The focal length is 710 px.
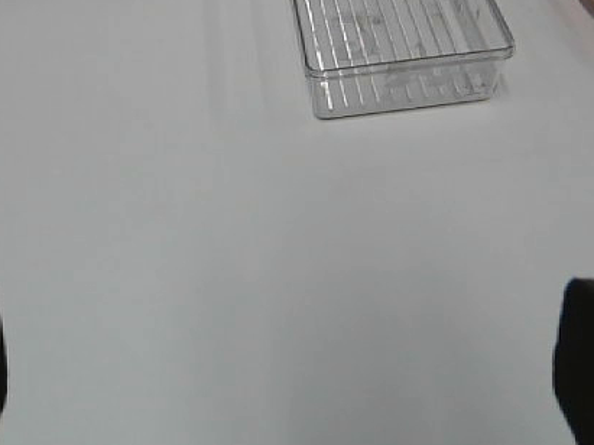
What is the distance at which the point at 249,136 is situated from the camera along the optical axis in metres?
0.47

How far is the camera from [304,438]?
36.0 cm

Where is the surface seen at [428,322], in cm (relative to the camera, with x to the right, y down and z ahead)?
(7.0, 5.3, 39.2)

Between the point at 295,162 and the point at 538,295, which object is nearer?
the point at 538,295

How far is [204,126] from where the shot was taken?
0.48 m

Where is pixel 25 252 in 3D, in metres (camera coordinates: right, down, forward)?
(-0.161, 0.017, 0.425)

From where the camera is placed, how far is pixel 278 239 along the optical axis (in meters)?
0.42

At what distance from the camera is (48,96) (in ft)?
1.63

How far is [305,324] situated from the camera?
0.39m

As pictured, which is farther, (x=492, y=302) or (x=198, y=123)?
(x=198, y=123)

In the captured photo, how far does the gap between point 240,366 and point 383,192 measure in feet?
0.45

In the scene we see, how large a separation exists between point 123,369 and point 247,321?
0.07 meters

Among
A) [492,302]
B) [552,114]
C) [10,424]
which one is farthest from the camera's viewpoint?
[552,114]

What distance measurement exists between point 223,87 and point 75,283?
0.17 metres

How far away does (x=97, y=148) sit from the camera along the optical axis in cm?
46.9

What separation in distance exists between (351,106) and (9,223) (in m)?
0.23

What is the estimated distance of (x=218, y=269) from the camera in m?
0.41

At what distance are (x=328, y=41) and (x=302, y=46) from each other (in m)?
0.04

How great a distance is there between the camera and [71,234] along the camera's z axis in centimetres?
43.1

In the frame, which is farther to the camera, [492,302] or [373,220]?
[373,220]

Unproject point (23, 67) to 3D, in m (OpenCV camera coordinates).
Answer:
(-0.201, -0.114, 0.515)

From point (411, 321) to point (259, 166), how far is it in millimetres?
138

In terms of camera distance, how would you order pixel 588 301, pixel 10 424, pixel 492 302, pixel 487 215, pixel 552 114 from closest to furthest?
pixel 588 301 < pixel 10 424 < pixel 492 302 < pixel 487 215 < pixel 552 114
